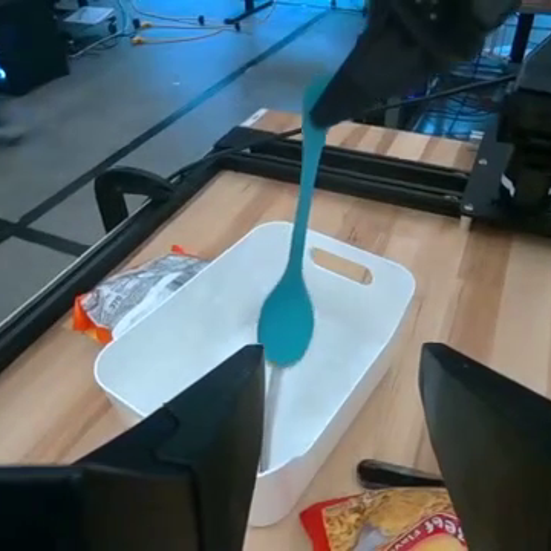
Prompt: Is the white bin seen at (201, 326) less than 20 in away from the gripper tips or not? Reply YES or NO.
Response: YES

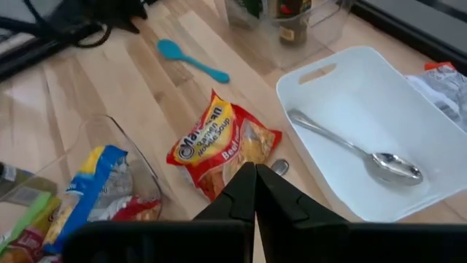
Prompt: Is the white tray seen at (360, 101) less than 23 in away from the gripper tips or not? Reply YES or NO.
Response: YES

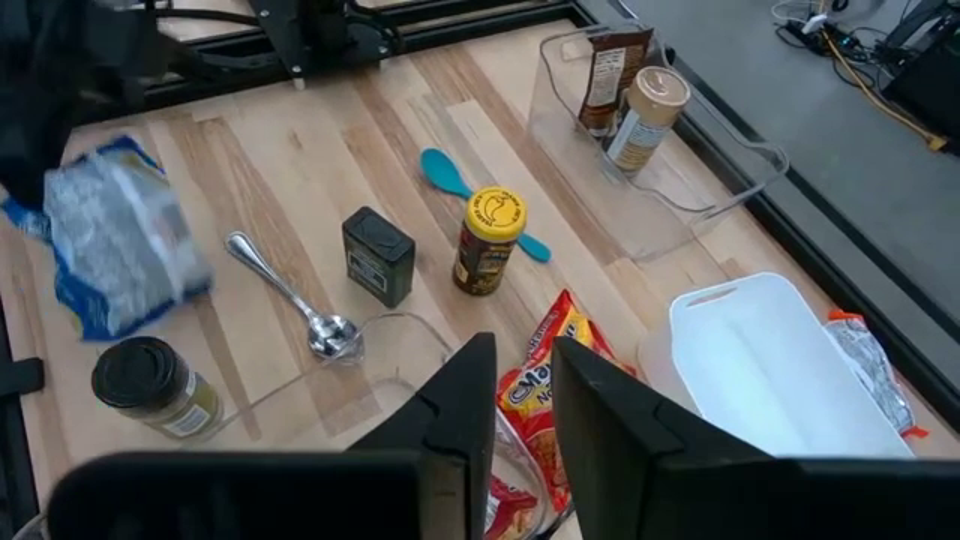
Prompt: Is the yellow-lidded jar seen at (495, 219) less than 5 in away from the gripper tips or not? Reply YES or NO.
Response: NO

